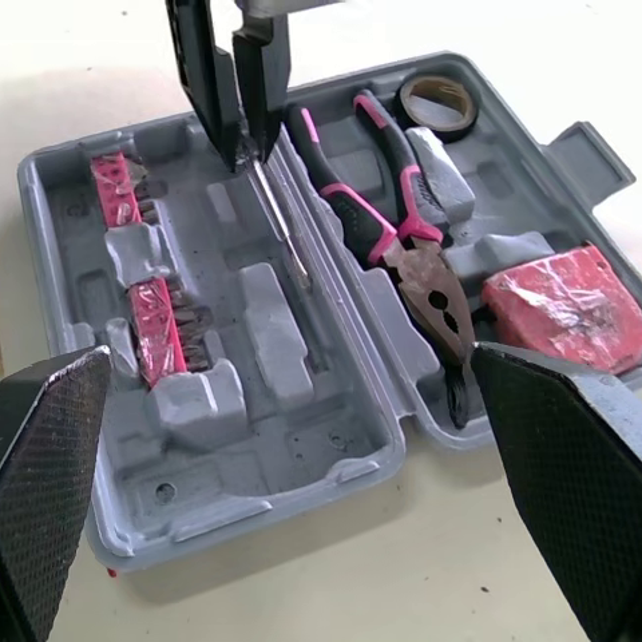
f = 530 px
Question: Between the tool case and the dark tape roll, what's closest to the camera?
Answer: The tool case.

Question: Before I do anything, I need to know how wide the dark tape roll is. Answer in centimeters.
Answer: 4.2 cm.

Question: Taking depth into account, what's the distance between the dark tape roll located at (446, 94) and the tool case located at (300, 408), in centimeters?
Answer: 19.6 cm.

